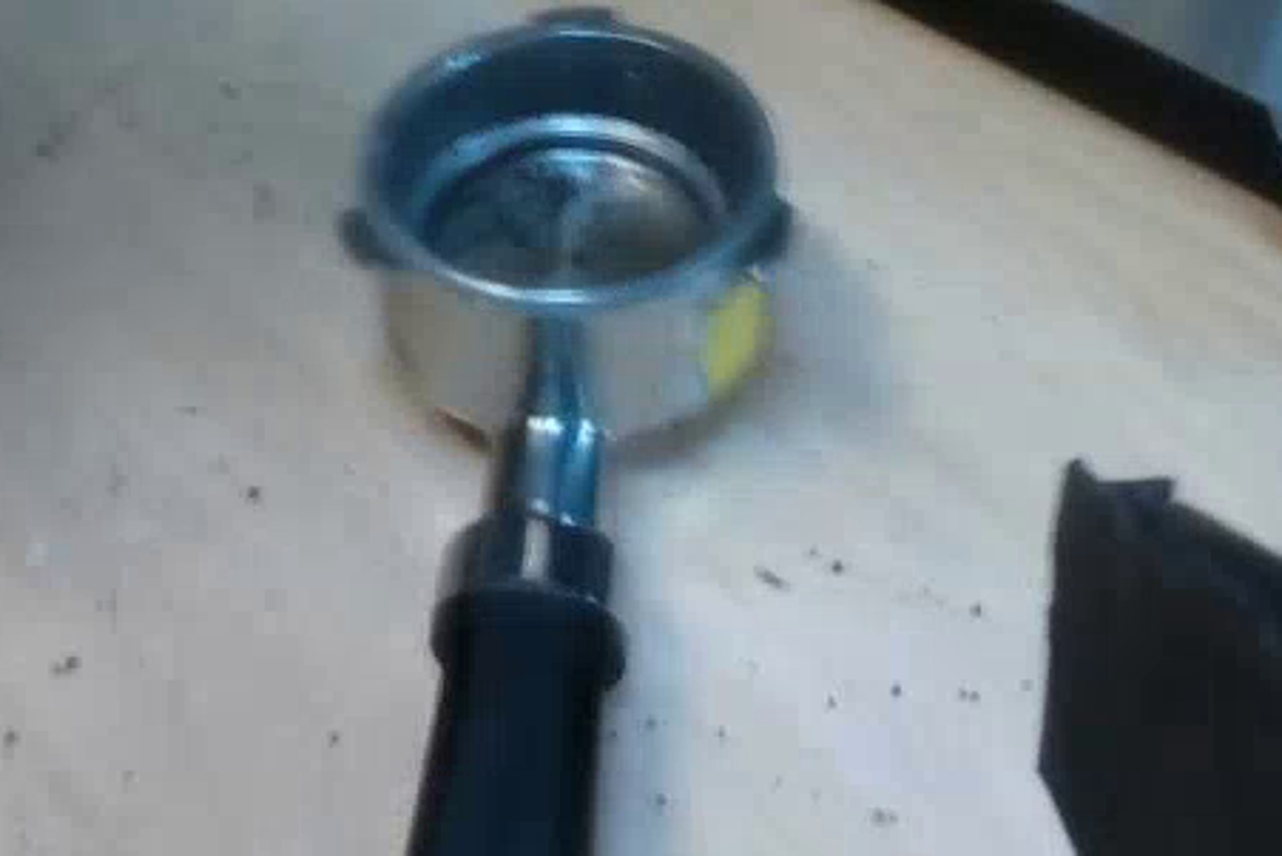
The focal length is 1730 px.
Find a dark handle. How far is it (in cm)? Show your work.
Location: (532, 652)
Edges: (425, 762), (591, 784)
Size in the image = sqrt((591 - 425)^2 + (784 - 762)^2) = 167 px
True size ≈ 2.0 cm
Depth = focal length * true size / size in the image = 1730 * 2.0 / 167 = 20.7 cm
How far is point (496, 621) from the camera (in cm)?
21.8
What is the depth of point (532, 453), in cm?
23.7
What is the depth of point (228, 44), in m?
0.318
